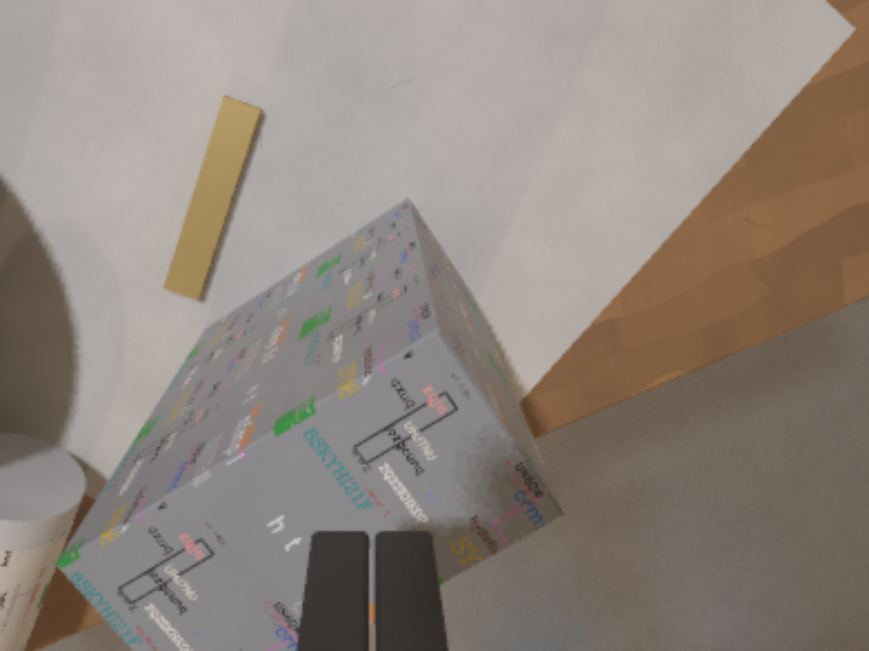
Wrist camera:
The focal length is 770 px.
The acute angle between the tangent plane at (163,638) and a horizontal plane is 0°.
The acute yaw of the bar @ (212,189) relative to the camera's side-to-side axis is 68°.
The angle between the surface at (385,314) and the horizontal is 90°.
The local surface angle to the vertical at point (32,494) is 0°.
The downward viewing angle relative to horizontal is 70°.
